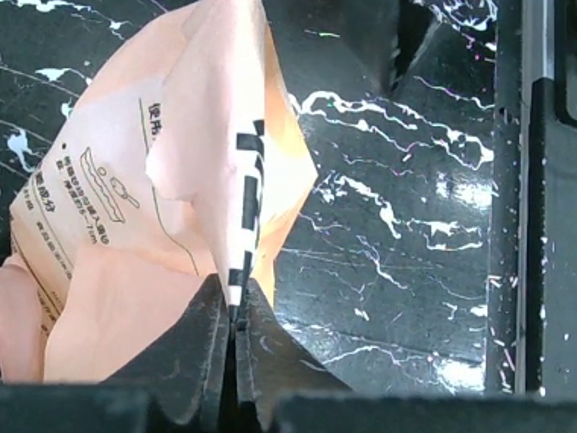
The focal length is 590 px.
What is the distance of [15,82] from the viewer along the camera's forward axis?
0.282m

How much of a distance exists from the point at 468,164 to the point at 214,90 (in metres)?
0.306

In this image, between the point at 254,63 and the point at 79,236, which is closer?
the point at 254,63

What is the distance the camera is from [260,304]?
4.75 inches

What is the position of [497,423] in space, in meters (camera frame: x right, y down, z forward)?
(0.012, 0.012, 0.034)

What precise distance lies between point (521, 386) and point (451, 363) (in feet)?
0.214

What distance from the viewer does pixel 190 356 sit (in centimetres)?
9.1

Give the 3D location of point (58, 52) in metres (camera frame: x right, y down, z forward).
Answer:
(-0.118, -0.084, 0.295)

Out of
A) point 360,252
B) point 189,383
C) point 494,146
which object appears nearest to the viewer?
point 189,383

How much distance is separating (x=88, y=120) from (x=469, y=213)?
0.283 metres

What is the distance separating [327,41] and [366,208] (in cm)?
10.8

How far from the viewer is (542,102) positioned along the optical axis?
44.6 cm

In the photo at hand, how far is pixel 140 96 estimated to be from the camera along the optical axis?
15.7 centimetres

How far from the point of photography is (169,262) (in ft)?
0.525

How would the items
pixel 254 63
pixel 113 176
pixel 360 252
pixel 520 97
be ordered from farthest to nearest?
pixel 520 97, pixel 360 252, pixel 113 176, pixel 254 63

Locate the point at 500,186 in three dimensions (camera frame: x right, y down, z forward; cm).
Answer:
(14.2, -2.1, 41.2)

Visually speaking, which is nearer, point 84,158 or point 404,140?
point 84,158

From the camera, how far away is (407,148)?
1.249 ft

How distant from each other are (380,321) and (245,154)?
9.72 inches

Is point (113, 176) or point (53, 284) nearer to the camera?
point (113, 176)

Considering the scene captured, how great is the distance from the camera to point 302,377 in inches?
3.31

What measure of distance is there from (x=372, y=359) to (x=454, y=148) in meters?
0.152

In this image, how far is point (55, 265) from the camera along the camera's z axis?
0.207 m
